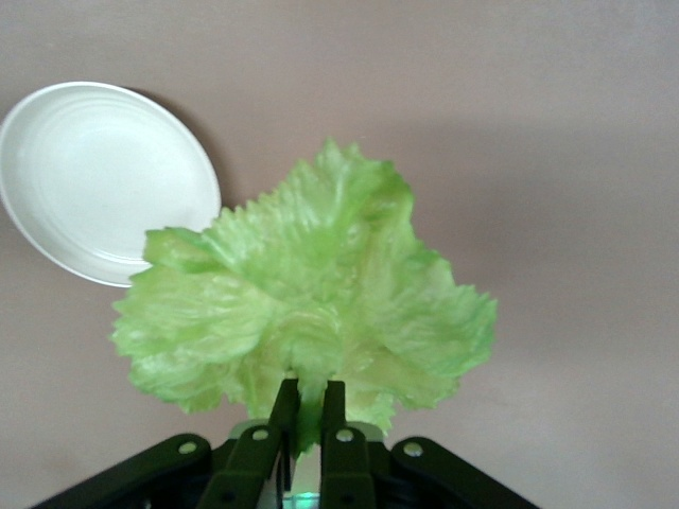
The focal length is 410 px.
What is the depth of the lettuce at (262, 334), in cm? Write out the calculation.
Real size ≈ 12.9 cm
Edges: (146, 393), (433, 250)
Size in the image = sqrt((433 - 146)^2 + (393 - 250)^2) = 321 px
Depth = focal length * real size / size in the image = 410 * 12.9 / 321 = 16.5 cm
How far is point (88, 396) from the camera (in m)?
0.52
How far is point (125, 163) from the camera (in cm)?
38.3
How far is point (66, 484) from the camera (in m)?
0.59
